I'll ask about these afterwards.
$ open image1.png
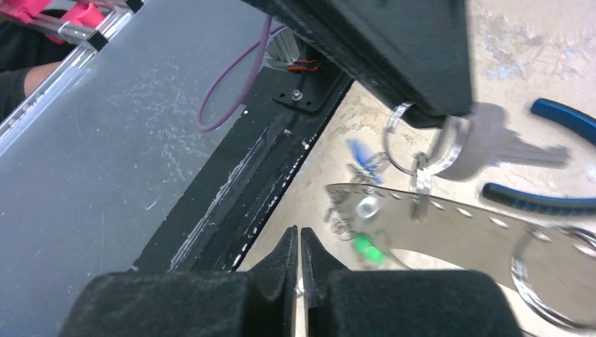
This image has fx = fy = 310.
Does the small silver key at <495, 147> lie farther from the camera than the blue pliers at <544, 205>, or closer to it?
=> Closer.
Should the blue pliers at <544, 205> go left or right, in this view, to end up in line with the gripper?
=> Left.
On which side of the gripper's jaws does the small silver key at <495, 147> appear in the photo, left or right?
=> Right.
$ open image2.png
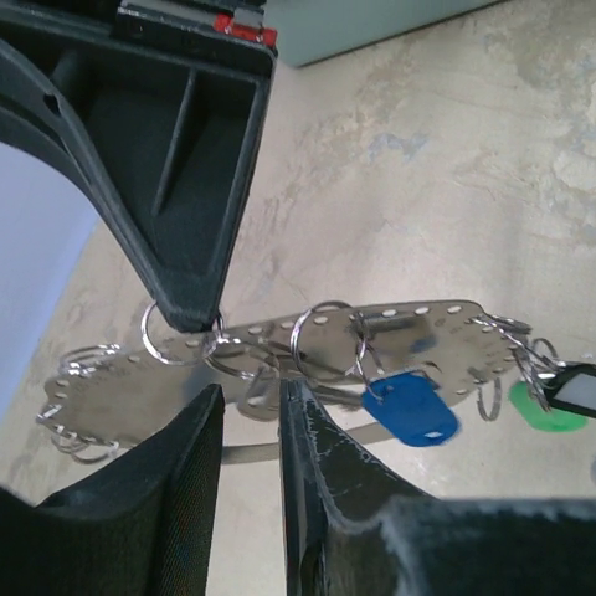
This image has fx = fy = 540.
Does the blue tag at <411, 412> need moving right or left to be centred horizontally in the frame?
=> Left.
